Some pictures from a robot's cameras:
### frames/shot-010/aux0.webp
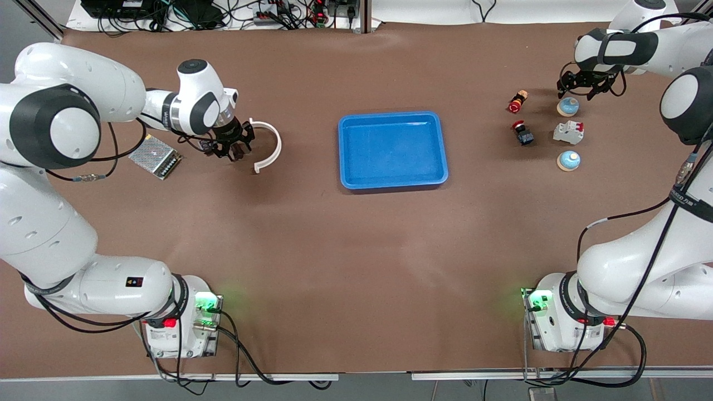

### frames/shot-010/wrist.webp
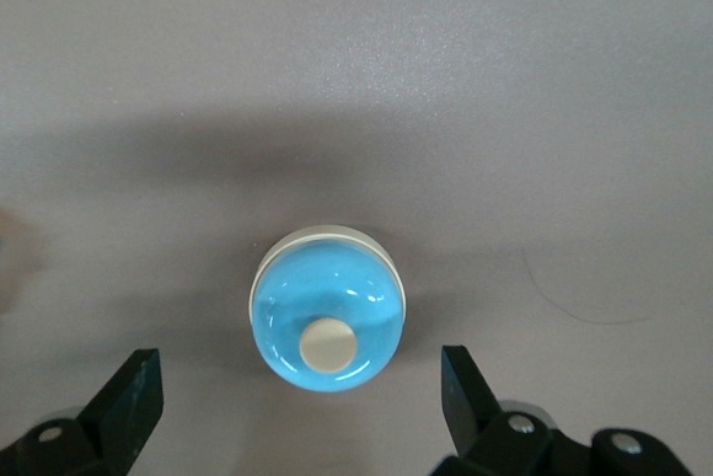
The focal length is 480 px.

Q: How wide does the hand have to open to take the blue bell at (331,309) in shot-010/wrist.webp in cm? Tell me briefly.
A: The blue bell at (331,309) in shot-010/wrist.webp: about 6.0 centimeters.
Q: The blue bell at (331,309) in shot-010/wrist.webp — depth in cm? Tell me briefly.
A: Somewhere near 17.0 centimeters.
